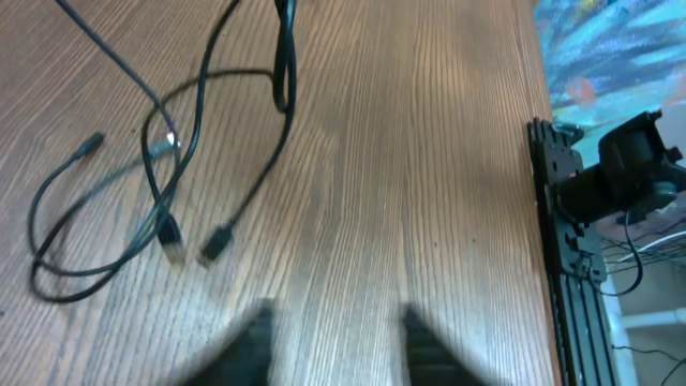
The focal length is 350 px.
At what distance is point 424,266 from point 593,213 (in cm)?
22.0

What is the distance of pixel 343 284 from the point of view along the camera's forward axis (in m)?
0.352

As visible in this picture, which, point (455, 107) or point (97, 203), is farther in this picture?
point (455, 107)

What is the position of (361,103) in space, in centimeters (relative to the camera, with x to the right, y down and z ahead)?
(2.3, -12.0, 46.5)

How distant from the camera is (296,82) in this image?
43.7 centimetres

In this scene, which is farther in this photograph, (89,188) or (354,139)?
(354,139)

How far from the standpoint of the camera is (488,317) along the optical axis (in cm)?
38.6

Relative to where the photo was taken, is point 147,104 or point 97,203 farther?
point 147,104

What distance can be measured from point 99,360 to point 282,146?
0.838ft

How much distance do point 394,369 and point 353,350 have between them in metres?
0.045

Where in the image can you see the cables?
(161, 150)

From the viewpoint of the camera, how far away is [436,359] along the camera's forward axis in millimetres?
66

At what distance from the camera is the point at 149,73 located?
388 mm

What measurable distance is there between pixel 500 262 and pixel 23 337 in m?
0.462

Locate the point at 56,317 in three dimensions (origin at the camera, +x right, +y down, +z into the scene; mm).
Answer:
(-226, 98, 271)

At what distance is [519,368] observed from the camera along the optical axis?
372 millimetres

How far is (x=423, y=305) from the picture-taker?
0.370 metres

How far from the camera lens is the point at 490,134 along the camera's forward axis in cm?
51.7
